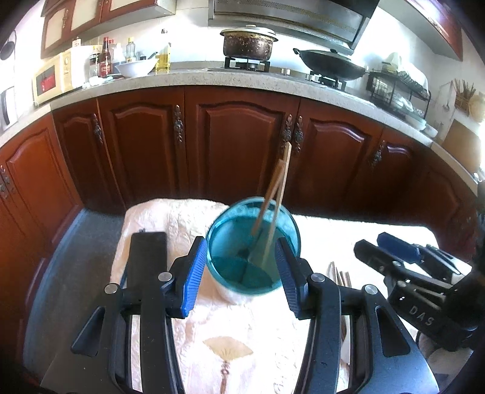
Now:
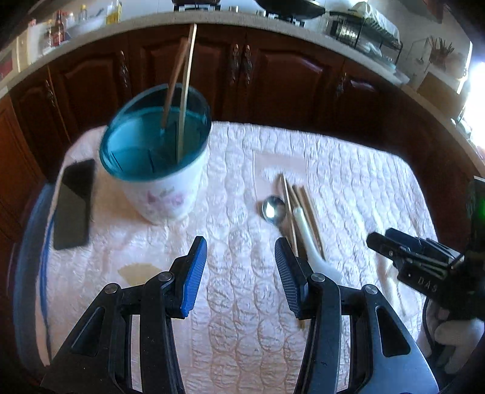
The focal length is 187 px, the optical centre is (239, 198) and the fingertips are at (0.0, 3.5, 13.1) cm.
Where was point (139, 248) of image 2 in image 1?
[220, 323]
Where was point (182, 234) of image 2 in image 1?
[258, 315]
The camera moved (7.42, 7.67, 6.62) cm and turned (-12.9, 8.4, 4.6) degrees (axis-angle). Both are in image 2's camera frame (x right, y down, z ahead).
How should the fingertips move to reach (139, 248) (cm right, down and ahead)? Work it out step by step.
Match in image 1: (220, 323)
Lens distortion: too large to triangulate
Depth ≈ 20.8 cm
Right of the camera ≈ -12.8 cm
Down from the camera ≈ 6.4 cm
From the fingertips = (right, down, depth) - fingertips = (-12.8, 6.4, 20.8) - (0.0, 3.5, 13.1) = (-12.8, 2.9, 7.7) cm
Between the fingers? no
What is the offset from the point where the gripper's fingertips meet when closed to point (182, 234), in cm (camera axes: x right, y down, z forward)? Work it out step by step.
Match in image 1: (258, 315)
Lens distortion: too large to triangulate
Depth ≈ 23.2 cm
Right of the camera ≈ -7.5 cm
Down from the camera ≈ 4.7 cm
From the fingertips = (right, down, depth) - fingertips = (-7.5, 4.7, 23.2) - (0.0, 3.5, 13.1) = (-7.5, 1.2, 10.1) cm
Between the fingers? no
